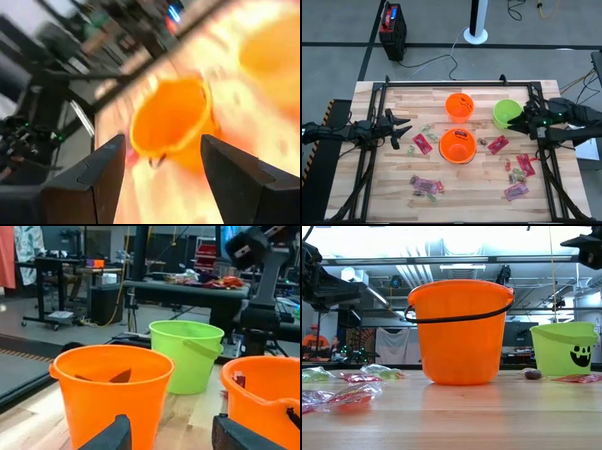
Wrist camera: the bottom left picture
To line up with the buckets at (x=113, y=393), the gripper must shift left.
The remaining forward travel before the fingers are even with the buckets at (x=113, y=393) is 180 millimeters.
